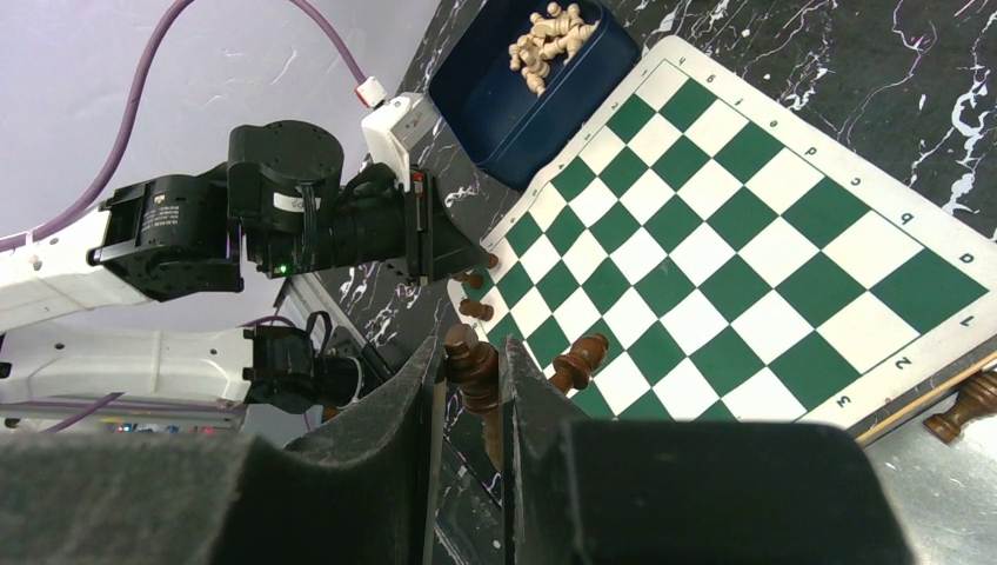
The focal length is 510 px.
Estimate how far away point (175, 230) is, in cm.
33.4
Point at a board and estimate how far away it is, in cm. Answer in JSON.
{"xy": [780, 285], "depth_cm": 33.8}
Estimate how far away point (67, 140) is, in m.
0.616
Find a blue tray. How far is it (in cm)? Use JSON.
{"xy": [479, 105], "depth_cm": 61.7}
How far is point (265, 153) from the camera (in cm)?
31.6
